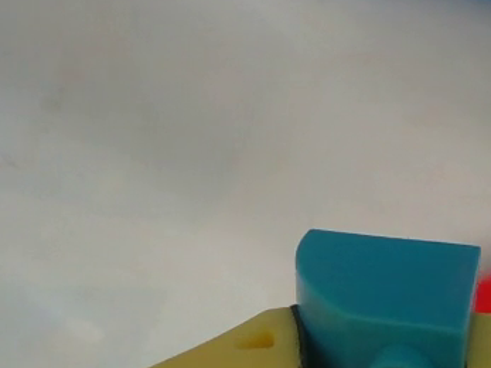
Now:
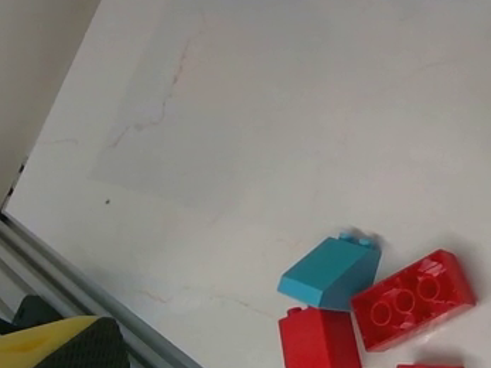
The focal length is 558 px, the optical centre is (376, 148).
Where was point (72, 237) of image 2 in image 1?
out of view
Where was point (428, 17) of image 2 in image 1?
[451, 126]
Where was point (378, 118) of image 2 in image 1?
hidden
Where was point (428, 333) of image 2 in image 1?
out of view
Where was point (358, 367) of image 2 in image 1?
out of view
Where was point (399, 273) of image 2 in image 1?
out of view
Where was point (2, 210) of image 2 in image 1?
out of view
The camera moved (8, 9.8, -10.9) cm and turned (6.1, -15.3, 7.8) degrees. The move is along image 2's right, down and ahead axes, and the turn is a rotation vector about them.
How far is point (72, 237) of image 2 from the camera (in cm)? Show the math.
In image 1: out of view, so can't triangulate
Depth ≈ 52.5 cm
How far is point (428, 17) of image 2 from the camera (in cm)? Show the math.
In image 1: (451, 126)
Lens distortion: small
Corrected for the turn = (451, 126) rotated by (-6.1, 15.3, -7.8) degrees = (612, 165)
Shift in x = 612 − 428 = 184 px
Pixels from centre = 612 − 376 = 236 px
Depth = (focal length × move right − pixels from centre × move ahead) / shift = (558 × 8 − 236 × (-10.9)) / 184 = (4464 − (-2572.4)) / 184 = 7036.4 / 184 = 38.2 cm
